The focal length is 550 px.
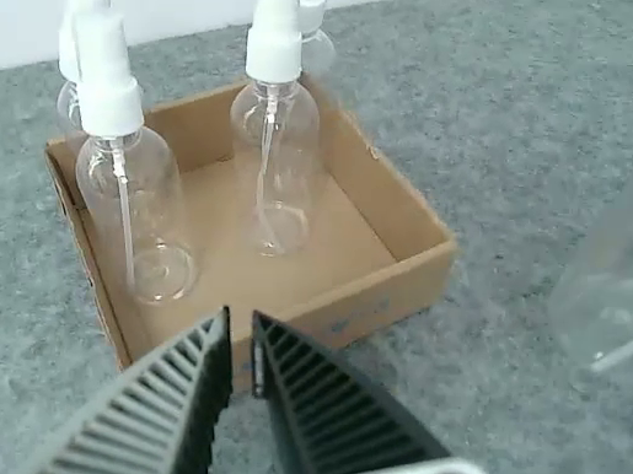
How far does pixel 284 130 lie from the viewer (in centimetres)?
25.0

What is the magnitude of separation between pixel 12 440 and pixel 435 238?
0.699ft

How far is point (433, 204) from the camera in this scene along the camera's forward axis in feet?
1.110

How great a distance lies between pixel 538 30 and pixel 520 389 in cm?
31.9

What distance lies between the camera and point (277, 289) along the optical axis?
297 mm

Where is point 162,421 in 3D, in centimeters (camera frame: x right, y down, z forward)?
(-2.5, 3.0, 8.9)

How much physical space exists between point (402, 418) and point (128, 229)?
187 mm

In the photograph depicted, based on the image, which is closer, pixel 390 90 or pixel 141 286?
pixel 141 286

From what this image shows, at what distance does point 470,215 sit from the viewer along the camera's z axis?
334 mm

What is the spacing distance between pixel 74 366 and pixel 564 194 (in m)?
0.295

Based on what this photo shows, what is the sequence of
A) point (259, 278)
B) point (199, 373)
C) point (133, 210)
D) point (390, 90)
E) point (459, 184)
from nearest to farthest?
point (199, 373) < point (133, 210) < point (259, 278) < point (459, 184) < point (390, 90)

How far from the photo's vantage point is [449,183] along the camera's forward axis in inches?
13.78

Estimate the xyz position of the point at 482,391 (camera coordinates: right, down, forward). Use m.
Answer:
(0.078, 0.073, 0.268)

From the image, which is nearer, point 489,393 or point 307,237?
point 489,393

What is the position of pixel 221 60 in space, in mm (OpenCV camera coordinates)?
(-73, -137, 426)

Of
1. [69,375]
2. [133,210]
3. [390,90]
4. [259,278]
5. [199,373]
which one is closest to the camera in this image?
[199,373]

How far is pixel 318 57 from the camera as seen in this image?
0.918ft

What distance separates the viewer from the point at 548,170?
0.361 m

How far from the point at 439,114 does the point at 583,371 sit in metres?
0.194

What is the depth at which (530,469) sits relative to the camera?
247 millimetres

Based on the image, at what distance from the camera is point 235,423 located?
0.252 m

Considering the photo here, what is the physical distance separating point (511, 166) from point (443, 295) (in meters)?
0.115

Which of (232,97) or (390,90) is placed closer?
(232,97)
